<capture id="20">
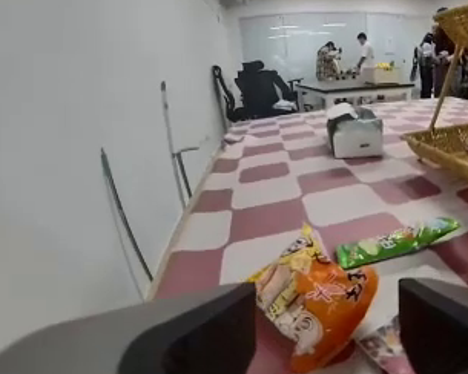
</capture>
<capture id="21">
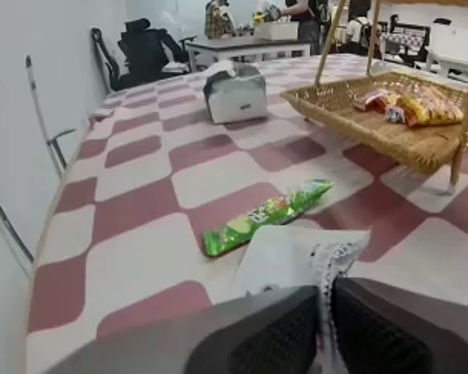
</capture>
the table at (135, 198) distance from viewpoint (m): 0.251
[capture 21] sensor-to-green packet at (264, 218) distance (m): 0.172
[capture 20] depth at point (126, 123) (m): 1.196
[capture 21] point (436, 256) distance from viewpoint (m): 0.119
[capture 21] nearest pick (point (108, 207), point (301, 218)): point (301, 218)
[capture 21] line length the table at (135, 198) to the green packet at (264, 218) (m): 0.148
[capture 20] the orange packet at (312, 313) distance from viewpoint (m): 0.103
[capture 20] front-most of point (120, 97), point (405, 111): point (405, 111)
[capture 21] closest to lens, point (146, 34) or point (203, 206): point (203, 206)
